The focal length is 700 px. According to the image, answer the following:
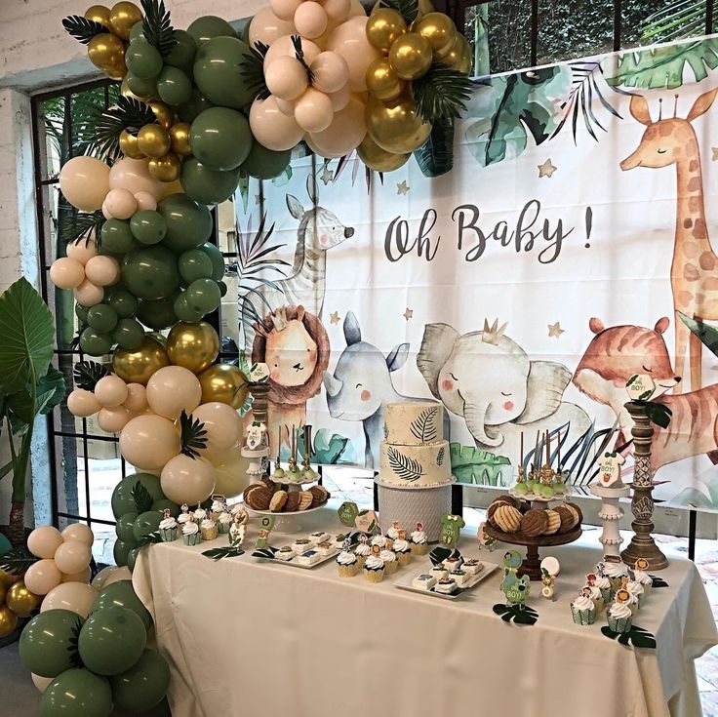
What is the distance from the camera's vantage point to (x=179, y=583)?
2043 mm

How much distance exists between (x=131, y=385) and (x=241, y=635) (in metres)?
0.88

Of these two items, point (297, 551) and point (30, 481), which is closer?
point (297, 551)

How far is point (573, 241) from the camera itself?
7.01 ft

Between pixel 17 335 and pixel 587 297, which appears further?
pixel 17 335

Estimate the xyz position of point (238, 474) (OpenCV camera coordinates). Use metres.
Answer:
(-0.42, 0.41, 2.44)

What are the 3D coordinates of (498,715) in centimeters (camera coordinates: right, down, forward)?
(31, 79, 154)

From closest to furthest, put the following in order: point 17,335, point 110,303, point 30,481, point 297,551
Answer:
point 297,551
point 110,303
point 17,335
point 30,481

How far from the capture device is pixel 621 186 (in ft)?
6.76

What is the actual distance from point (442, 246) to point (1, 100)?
243cm

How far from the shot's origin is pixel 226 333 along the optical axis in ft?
9.74

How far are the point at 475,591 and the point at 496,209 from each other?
120 centimetres

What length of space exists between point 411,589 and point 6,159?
2.94m

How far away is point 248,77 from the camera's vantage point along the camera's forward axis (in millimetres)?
2018

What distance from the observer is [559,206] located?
2.15 metres

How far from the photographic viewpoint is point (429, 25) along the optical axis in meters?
1.83

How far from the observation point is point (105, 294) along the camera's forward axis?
227 cm

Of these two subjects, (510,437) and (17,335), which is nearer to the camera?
(510,437)

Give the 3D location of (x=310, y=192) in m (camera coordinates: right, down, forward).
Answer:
(-0.18, -0.62, 2.59)

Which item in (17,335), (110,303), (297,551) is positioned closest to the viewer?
(297,551)

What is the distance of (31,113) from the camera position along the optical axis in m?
3.46

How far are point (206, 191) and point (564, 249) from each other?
1119mm

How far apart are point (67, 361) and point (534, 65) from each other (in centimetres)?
255
